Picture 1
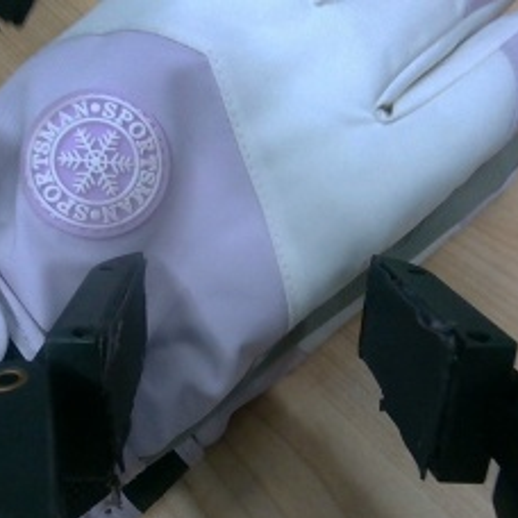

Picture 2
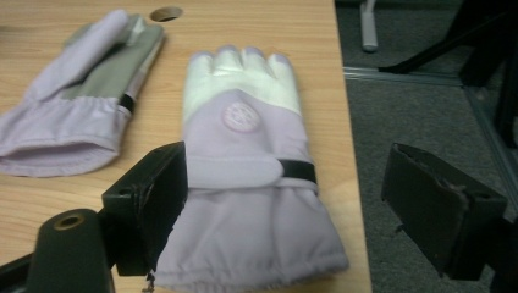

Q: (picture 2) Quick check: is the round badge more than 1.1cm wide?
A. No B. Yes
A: B
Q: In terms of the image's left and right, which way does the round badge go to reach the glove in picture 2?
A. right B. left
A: B
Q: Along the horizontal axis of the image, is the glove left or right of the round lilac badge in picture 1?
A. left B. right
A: B
